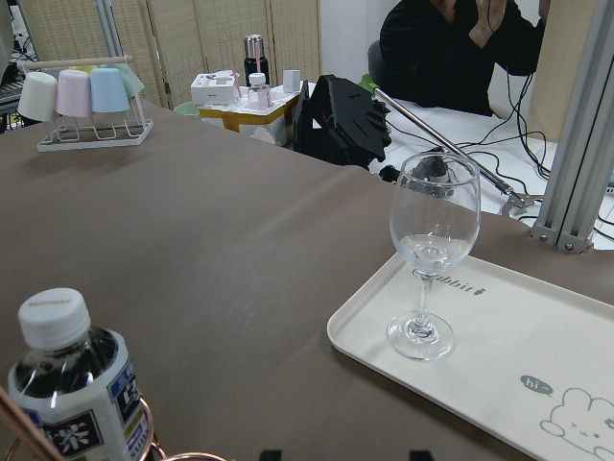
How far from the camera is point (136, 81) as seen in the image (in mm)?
1017

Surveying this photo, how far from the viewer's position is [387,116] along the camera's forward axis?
1.335m

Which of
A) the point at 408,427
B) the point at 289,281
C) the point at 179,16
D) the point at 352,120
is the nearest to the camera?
the point at 408,427

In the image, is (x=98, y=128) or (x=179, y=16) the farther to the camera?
(x=179, y=16)

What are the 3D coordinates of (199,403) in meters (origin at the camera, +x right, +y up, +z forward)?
(-0.104, -0.166, 0.422)

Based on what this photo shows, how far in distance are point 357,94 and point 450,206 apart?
2.396 feet

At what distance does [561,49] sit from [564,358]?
0.870 metres

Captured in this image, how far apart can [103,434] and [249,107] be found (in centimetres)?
98.8

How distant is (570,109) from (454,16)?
1073 millimetres

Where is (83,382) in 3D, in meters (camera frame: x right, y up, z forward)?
(-0.118, -0.081, 0.232)

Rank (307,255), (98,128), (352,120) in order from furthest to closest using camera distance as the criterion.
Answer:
1. (98,128)
2. (352,120)
3. (307,255)

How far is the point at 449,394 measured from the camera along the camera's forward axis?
1.353 feet

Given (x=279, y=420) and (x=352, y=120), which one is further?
(x=352, y=120)

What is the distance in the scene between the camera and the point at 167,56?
177.3 cm

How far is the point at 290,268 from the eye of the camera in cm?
58.6

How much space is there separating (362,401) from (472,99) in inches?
51.92

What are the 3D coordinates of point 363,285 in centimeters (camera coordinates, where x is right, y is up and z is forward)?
(6.6, -6.8, 53.0)

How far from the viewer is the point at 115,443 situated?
24.7 cm

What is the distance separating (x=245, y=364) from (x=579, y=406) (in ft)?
1.032

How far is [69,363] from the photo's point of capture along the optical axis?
0.763 ft

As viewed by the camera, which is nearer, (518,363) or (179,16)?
(518,363)

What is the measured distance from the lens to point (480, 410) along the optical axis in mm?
397

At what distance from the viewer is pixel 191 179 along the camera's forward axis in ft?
2.718
